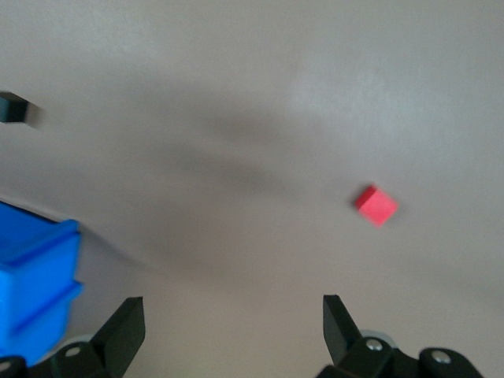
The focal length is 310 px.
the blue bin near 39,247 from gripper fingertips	39.7 cm.
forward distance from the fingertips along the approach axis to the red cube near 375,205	22.0 cm.
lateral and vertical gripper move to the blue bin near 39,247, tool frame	Left: 29.1 cm, down: 5.2 cm.
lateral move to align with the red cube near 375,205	Right: 16.5 cm.
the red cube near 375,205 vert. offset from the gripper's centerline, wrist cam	Up: 1.5 cm.
